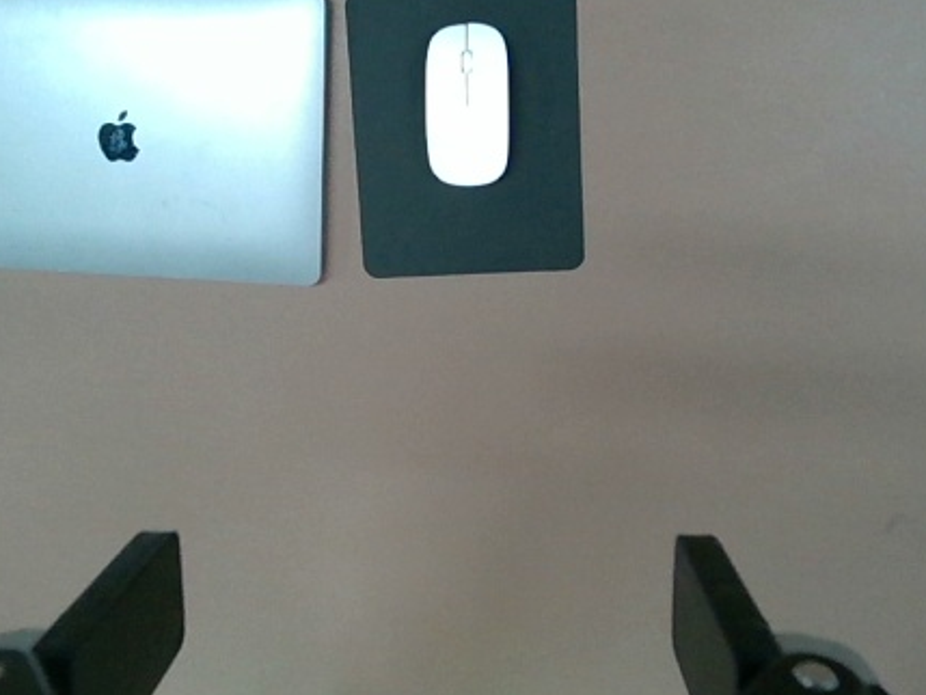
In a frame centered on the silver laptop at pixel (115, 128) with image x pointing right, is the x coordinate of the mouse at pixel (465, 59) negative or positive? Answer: positive
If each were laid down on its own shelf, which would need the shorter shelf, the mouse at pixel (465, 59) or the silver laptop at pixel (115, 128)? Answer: the mouse
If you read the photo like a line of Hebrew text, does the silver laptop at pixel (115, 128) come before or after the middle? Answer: after
